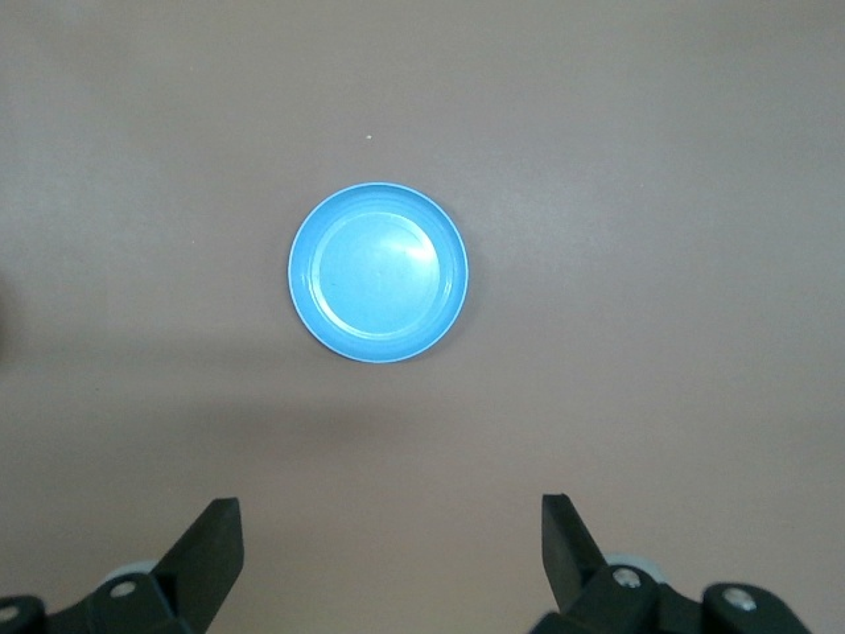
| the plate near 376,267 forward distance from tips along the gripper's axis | 42.4cm. |
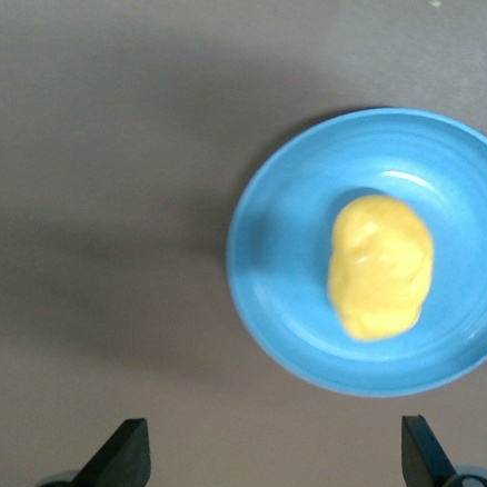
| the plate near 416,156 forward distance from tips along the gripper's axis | 11.5cm. |
